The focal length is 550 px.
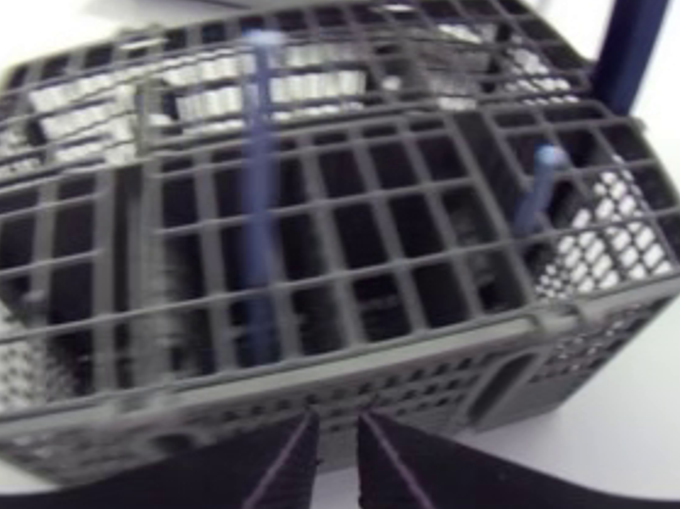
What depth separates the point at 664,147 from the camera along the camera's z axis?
0.336m

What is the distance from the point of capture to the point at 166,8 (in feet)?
1.360

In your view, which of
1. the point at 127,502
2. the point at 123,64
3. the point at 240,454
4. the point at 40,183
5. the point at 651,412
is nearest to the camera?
the point at 127,502

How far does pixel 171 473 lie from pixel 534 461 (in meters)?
0.199

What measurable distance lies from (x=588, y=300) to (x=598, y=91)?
0.267 feet

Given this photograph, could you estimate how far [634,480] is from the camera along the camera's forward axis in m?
0.212

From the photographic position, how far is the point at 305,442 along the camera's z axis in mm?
93

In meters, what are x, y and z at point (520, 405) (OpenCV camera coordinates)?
(0.073, 0.060, 0.208)

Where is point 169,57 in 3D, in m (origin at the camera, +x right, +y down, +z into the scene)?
(-0.059, -0.069, 0.178)

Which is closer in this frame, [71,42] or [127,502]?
[127,502]

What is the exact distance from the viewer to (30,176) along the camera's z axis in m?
0.152

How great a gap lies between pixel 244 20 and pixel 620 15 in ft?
0.437

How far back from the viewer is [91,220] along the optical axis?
15.1 cm

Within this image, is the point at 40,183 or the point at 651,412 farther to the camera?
the point at 651,412

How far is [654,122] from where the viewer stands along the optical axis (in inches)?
13.82

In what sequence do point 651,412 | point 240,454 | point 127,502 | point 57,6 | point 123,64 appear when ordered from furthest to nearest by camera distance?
point 57,6 > point 651,412 > point 123,64 > point 240,454 > point 127,502

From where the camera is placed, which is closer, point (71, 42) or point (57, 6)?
point (71, 42)

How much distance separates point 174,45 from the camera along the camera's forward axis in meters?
0.186

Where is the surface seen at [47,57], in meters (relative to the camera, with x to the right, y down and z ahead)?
(-0.111, -0.077, 0.181)

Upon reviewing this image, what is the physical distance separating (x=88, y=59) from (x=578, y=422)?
25.6 centimetres

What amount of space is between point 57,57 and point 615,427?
0.286 metres

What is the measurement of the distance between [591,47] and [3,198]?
42.7 centimetres

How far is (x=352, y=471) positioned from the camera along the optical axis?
0.216 metres
